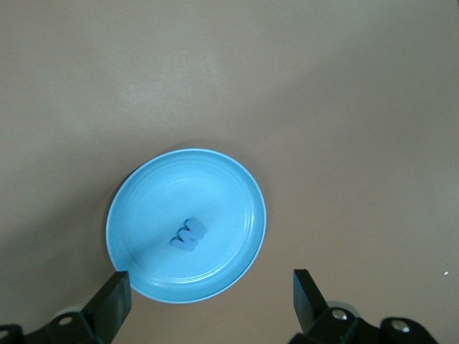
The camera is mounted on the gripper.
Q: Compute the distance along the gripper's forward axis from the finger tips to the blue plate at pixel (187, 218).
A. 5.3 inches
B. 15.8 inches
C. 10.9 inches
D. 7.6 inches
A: D. 7.6 inches
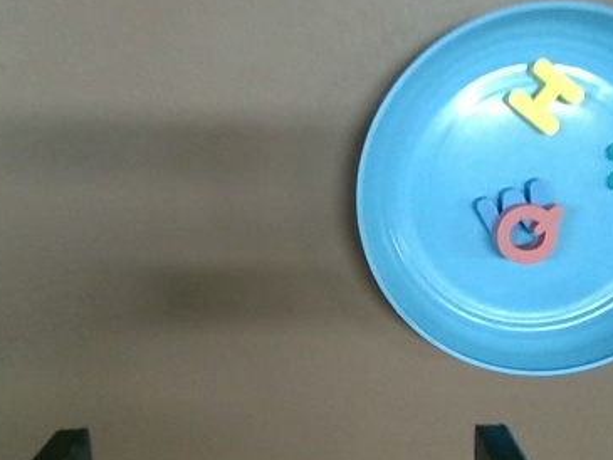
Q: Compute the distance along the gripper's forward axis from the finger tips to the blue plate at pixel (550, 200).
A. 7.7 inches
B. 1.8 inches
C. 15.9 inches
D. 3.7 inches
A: A. 7.7 inches
